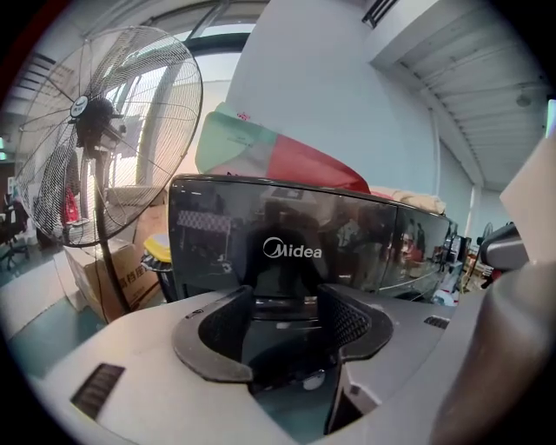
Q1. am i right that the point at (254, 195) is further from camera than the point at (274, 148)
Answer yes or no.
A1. no

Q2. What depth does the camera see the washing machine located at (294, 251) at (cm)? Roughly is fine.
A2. around 9 cm

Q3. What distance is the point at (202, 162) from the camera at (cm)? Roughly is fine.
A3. around 10 cm

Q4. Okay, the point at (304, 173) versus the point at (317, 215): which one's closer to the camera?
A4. the point at (317, 215)

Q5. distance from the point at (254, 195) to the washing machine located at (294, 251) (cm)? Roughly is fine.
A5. around 5 cm

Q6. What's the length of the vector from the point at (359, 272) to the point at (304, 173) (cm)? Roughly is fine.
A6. around 10 cm

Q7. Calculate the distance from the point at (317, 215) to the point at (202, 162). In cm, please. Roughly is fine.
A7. around 11 cm

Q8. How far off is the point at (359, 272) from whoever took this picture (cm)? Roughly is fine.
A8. around 10 cm

